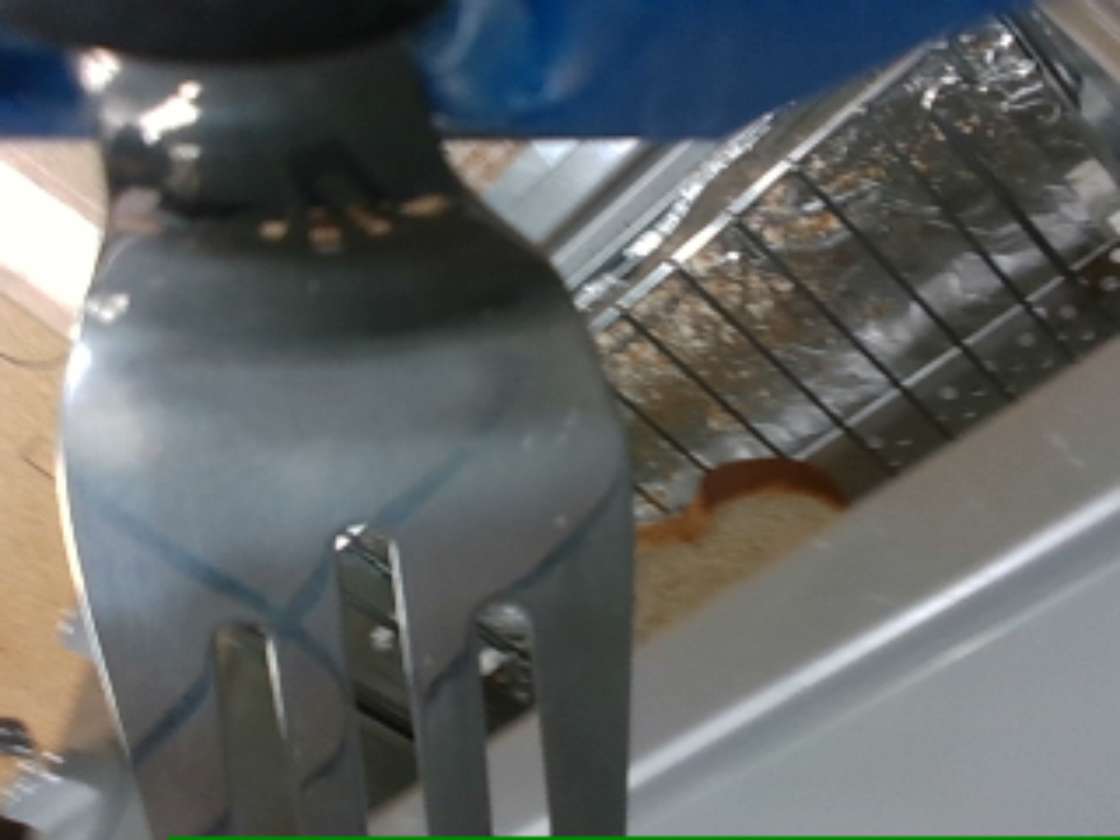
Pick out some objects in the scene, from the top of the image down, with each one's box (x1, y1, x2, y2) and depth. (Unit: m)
metal wire rack: [574, 21, 1120, 518], 0.326 m
bread slice: [634, 458, 847, 644], 0.287 m

